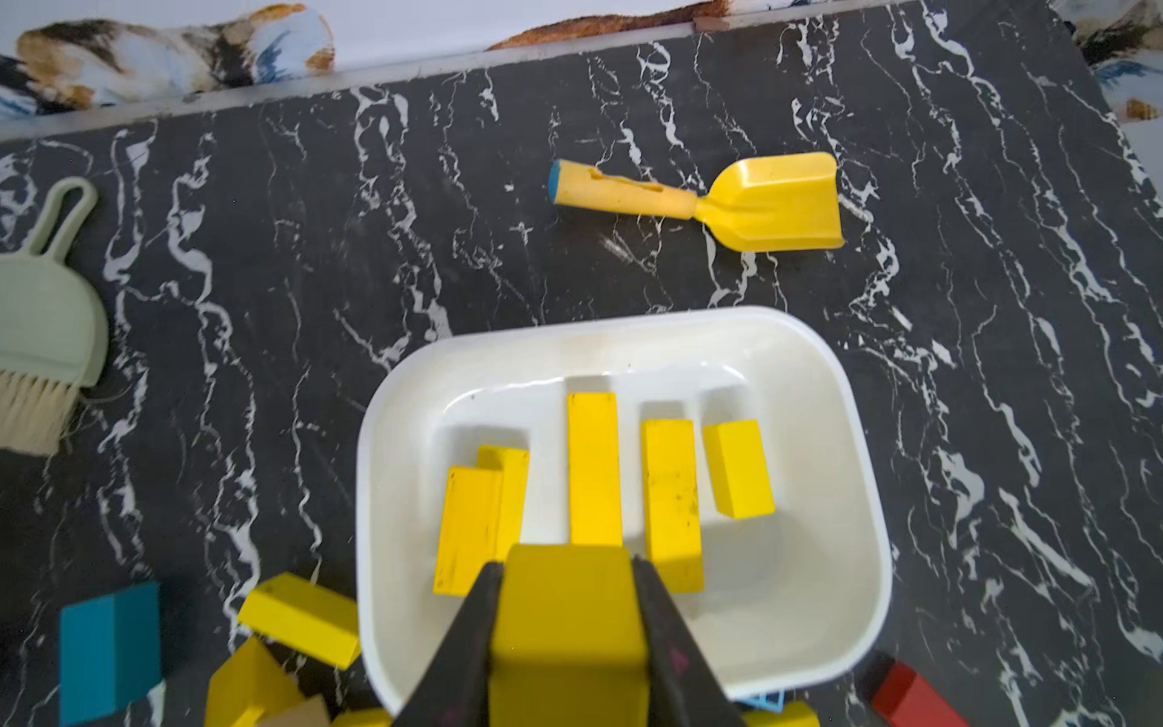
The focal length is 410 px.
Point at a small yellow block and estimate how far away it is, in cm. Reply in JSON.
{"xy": [736, 460], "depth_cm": 23.2}
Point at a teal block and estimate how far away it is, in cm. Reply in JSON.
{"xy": [111, 640], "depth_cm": 20.0}
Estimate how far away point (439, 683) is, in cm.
6.3
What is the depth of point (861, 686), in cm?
23.9
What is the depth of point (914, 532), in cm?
25.8
